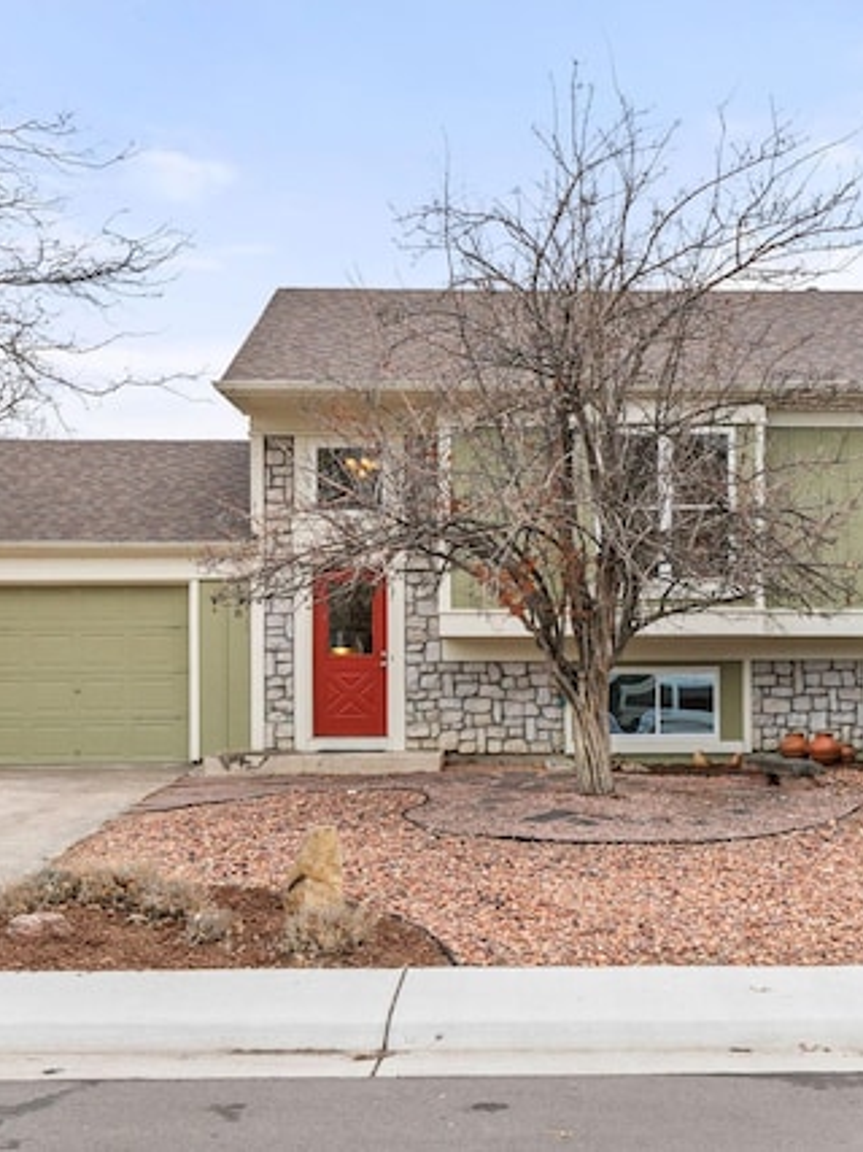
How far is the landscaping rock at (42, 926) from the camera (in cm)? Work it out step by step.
Endpoints: (7, 924), (70, 924)
Real size ≈ 35.4 cm
Size in pixels = 70 − 7 = 63 px
Focal length ≈ 1120 px
Depth = focal length × real size / size in pixels = 1120 × 35.4 / 63 = 629.3 cm
